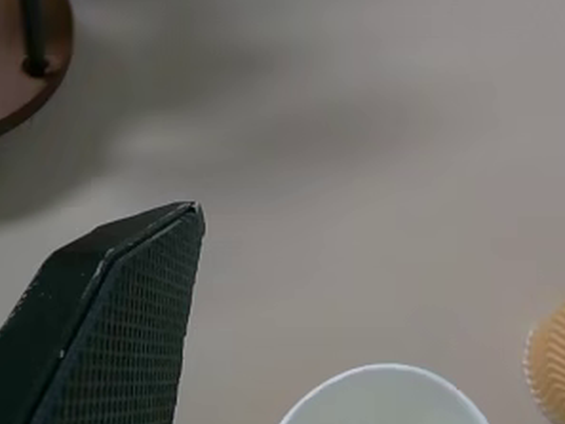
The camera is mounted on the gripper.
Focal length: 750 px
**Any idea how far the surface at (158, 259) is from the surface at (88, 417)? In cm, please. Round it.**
2cm

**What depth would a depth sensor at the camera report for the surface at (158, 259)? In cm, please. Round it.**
9cm

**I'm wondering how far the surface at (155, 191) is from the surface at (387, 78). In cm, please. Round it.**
13cm

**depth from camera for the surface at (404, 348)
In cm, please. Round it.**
31cm

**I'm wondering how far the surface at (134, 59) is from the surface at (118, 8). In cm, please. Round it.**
3cm

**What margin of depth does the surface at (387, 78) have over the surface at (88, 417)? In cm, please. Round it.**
29cm

